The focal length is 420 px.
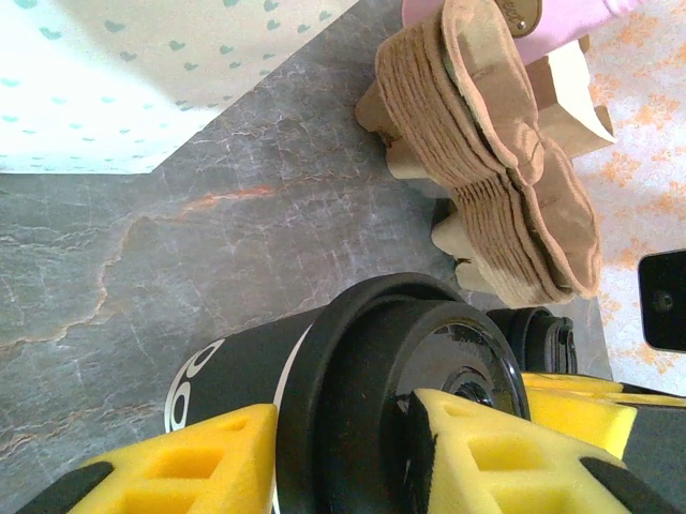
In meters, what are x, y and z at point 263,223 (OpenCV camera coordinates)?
(-0.039, -0.018, 0.222)

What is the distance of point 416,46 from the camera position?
0.743ft

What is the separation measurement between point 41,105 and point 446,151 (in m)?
0.200

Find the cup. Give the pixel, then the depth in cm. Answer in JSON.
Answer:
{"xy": [354, 364], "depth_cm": 9.5}

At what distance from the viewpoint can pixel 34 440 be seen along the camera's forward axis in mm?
142

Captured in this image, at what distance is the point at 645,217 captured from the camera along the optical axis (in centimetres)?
63.3

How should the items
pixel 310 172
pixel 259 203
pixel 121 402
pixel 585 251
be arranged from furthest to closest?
pixel 585 251, pixel 310 172, pixel 259 203, pixel 121 402

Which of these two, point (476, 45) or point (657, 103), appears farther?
point (657, 103)

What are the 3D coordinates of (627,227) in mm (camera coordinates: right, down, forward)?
(451, -48, 649)

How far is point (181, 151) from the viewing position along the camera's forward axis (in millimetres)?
199

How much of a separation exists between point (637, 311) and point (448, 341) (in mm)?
674

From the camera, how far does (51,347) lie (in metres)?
0.150

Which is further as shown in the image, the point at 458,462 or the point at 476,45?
the point at 476,45

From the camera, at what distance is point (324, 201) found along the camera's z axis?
25.6cm

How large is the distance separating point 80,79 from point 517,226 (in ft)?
0.771

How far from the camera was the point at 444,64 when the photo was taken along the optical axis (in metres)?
0.222

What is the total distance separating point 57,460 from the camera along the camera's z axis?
14.6 cm

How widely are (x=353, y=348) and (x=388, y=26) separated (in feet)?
1.062
